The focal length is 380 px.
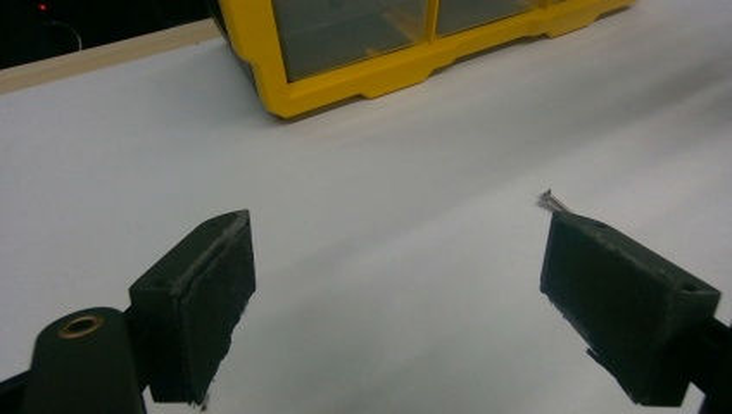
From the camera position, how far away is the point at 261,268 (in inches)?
8.02

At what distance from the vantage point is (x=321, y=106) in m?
0.274

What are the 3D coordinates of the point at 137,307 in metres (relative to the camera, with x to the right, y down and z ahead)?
(-0.039, 0.017, 0.064)

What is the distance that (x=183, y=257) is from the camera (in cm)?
7.3

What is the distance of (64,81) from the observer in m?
0.319

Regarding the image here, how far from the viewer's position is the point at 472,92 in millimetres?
298

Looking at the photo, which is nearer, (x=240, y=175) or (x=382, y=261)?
(x=382, y=261)

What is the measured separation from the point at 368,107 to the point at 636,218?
0.624 feet

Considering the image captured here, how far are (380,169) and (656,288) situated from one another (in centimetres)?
18.9

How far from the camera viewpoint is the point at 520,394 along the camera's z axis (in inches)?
6.34

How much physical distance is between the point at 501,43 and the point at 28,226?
385 mm

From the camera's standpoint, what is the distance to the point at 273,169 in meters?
0.249

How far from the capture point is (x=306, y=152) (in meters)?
0.259

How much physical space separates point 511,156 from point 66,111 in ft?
1.114

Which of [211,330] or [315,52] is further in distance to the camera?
[315,52]

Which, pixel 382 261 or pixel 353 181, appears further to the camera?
pixel 353 181

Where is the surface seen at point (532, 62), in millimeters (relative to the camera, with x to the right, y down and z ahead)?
(144, -125, 322)

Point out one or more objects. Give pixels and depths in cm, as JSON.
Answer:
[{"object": "small screw", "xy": [553, 202], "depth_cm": 22.6}]
